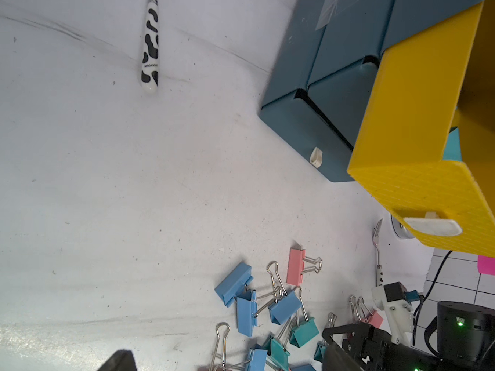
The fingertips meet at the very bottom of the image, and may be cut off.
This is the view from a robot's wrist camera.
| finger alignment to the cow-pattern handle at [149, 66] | left by 6.9 centimetres, then up by 10.3 centimetres |
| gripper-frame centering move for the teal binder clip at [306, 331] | right by 13.3 centimetres, then down by 23.5 centimetres |
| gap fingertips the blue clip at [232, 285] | 21.1 centimetres |
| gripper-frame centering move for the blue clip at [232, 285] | right by 1.4 centimetres, then down by 11.8 centimetres |
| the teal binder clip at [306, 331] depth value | 38.9 centimetres |
